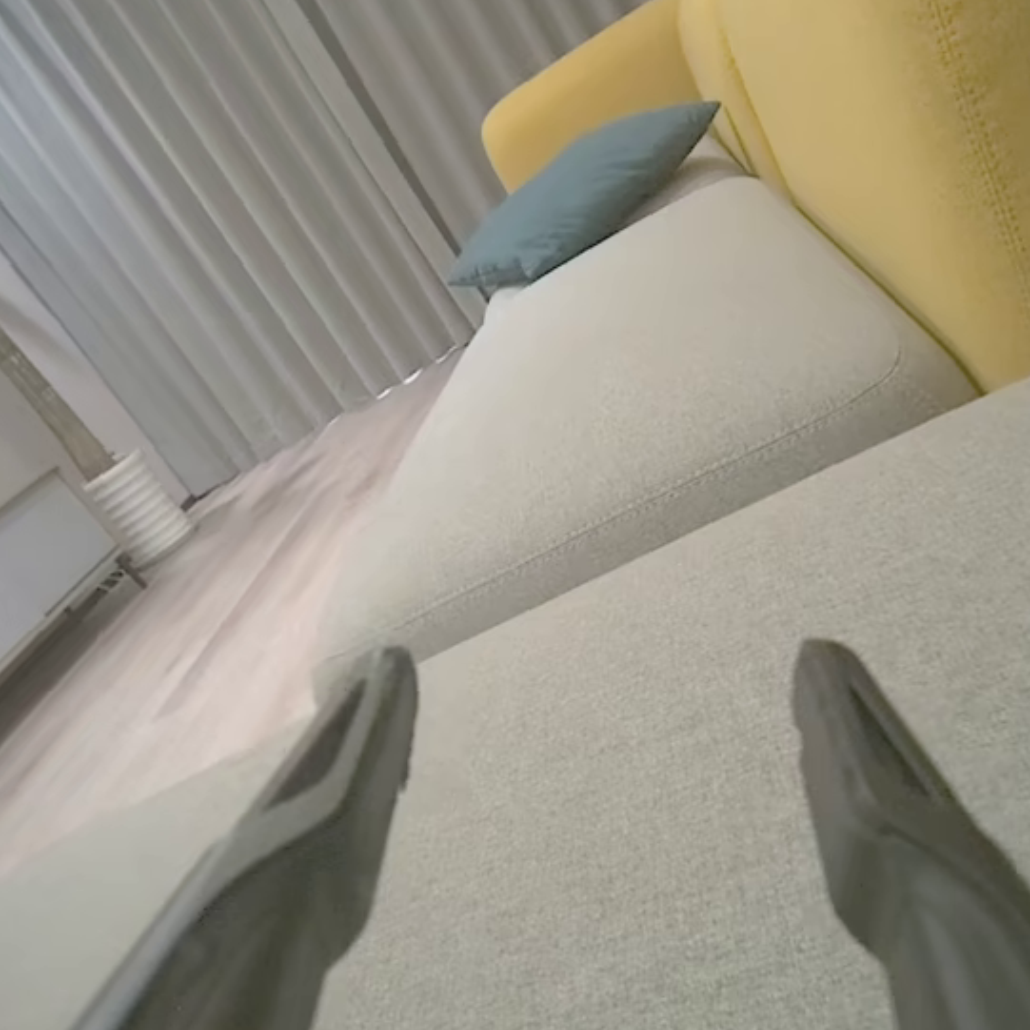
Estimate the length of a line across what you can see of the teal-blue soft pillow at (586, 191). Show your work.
True size ≈ 50.1 cm
Opposite edges: (477, 286), (688, 105)
Size in the image = sqrt((688 - 477)^2 + (286 - 105)^2) = 278 px
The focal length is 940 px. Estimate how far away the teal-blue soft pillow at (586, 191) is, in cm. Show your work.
Depth = focal length * true size / size in the image = 940 * 50.1 / 278 = 169.4 cm
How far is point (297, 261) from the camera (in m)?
3.74
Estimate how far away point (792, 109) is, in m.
1.01
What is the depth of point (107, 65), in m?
3.43
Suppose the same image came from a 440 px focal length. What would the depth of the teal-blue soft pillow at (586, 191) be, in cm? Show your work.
Depth = focal length * true size / size in the image = 440 * 50.1 / 278 = 79.3 cm
